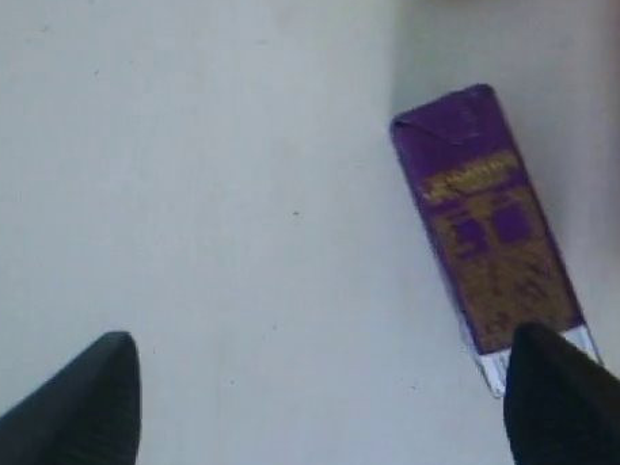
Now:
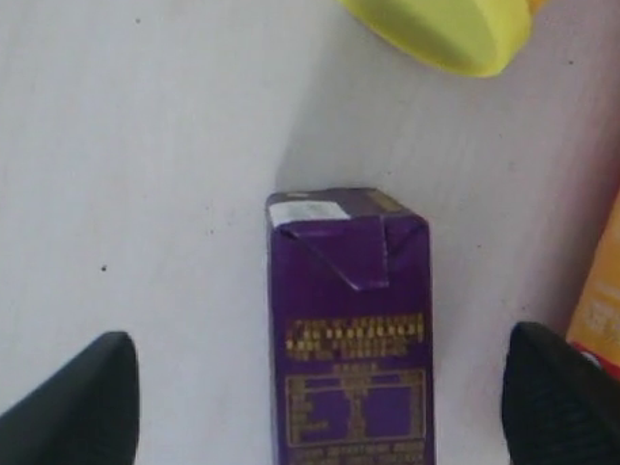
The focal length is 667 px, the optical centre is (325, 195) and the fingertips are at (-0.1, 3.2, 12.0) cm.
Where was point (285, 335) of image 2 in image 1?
[421, 190]
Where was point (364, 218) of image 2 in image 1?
[447, 97]
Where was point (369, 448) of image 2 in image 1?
[506, 253]
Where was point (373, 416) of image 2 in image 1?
[501, 229]
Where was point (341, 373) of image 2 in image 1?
[468, 205]
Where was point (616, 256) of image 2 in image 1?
out of view
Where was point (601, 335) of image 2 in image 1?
out of view
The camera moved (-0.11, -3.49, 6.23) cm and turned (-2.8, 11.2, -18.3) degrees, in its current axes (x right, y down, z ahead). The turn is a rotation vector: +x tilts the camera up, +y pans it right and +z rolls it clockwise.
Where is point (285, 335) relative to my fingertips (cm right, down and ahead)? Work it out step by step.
In image 1: (421, 190)
Lens distortion: small
With the camera's turn undone = (421, 190) rotated by (2.8, -11.2, 18.3) degrees = (294, 168)
Parallax in y = 168 - 335 = -167 px
Pixels from centre = 168 - 195 = -27 px
Depth = (focal length · move down - pixels from centre · move ahead) / parallax = (667 · (-3.49) - (-27) · 6.23) / (-167) = (-2327.83 - (-168.21)) / (-167) = -2159.62 / (-167) = 12.9 cm
Right of the camera = (x - centre x) · depth / focal length = (285 - 325) · 12.9 / 667 = -0.8 cm
Down from the camera = (y - centre y) · depth / focal length = (335 - 195) · 12.9 / 667 = 2.7 cm
From the fingertips = (right, down, depth) - fingertips = (-0.8, 2.7, 12.9) - (-0.1, 3.2, 12.0) = (-0.7, -0.5, 0.9) cm
Would the fingertips close on that exact spot? maybe
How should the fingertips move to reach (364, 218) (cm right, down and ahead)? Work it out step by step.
In image 1: (447, 97)
Lens distortion: small
With the camera's turn undone = (447, 97) rotated by (2.8, -11.2, 18.3) degrees = (347, 89)
Parallax in y = 89 - 218 = -129 px
Pixels from centre = 89 - 195 = -106 px
Depth = (focal length · move down - pixels from centre · move ahead) / parallax = (667 · (-3.49) - (-106) · 6.23) / (-129) = (-2327.83 - (-660.38)) / (-129) = -1667.45 / (-129) = 12.9 cm
Right of the camera = (x - centre x) · depth / focal length = (364 - 325) · 12.9 / 667 = 0.8 cm
Down from the camera = (y - centre y) · depth / focal length = (218 - 195) · 12.9 / 667 = 0.4 cm
From the fingertips = (right, down, depth) - fingertips = (0.8, 0.4, 12.9) - (-0.1, 3.2, 12.0) = (0.9, -2.8, 0.9) cm
Would the fingertips close on that exact spot? no
